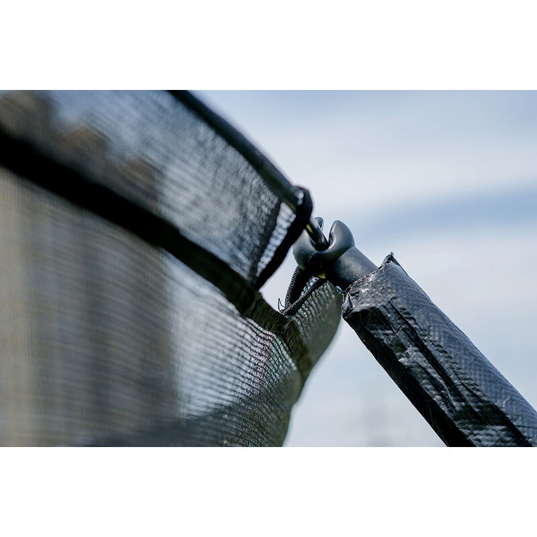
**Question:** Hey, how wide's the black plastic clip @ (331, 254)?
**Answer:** It measures about 1.6 in.

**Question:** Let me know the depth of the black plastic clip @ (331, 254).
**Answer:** 25.7 in, roughly.

